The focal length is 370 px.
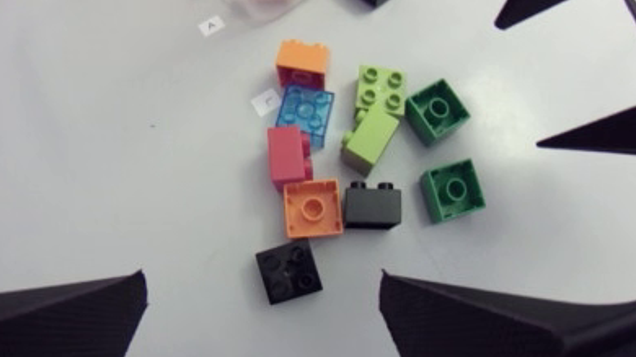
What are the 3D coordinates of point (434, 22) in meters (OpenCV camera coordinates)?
(0.096, -0.123, 0.265)

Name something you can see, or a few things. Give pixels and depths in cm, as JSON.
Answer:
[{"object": "black brick", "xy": [289, 268], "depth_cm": 20.3}]

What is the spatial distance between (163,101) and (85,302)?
214 mm

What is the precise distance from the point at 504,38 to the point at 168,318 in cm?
33.0

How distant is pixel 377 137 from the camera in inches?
8.25

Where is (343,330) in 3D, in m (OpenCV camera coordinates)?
(0.018, 0.092, 0.213)

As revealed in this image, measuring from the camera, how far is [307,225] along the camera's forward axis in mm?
210

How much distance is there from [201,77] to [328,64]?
0.09 meters

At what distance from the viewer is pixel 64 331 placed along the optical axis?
0.06m

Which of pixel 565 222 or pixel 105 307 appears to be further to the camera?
pixel 565 222

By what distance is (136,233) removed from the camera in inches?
8.93

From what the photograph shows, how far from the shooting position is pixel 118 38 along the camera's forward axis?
26.6 cm

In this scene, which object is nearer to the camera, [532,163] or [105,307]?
[105,307]

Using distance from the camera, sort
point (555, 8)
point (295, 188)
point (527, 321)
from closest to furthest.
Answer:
point (527, 321), point (295, 188), point (555, 8)

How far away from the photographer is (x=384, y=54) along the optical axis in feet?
0.84

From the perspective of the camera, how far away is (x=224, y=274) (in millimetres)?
221

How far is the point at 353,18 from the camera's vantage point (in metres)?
0.27

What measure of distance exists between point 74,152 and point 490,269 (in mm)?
314
